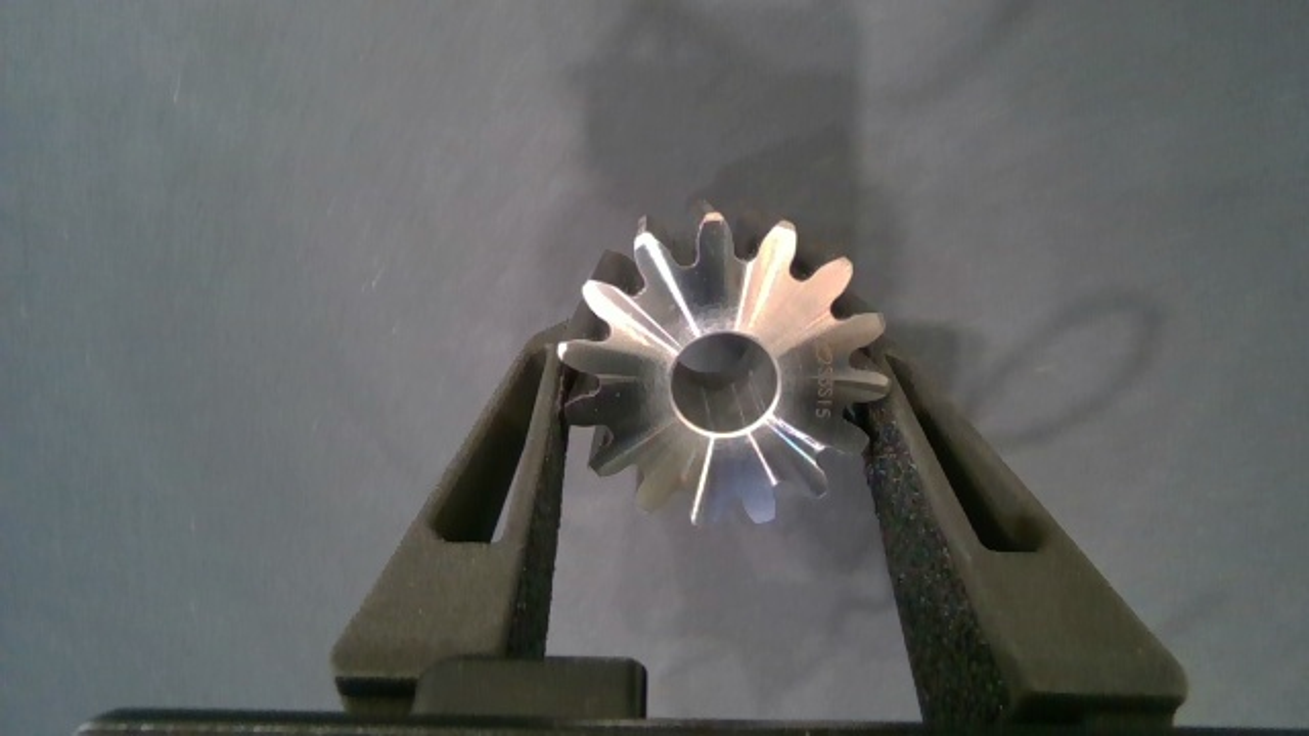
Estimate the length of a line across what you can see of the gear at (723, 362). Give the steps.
Real span ≈ 4.5 cm
Endpoints: (708, 213), (737, 498)
Span in pixels = √((737 − 708)² + (498 − 213)²) = 286 px
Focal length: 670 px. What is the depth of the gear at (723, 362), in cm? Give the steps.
Distance = focal length × real span ÷ span in pixels = 670 × 4.5 ÷ 286 = 10.5 cm
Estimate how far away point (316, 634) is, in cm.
21.6
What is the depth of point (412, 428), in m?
0.18
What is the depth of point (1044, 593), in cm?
7.2
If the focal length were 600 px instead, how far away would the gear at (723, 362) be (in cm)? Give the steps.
Distance = focal length × real span ÷ span in pixels = 600 × 4.5 ÷ 286 = 9.4 cm
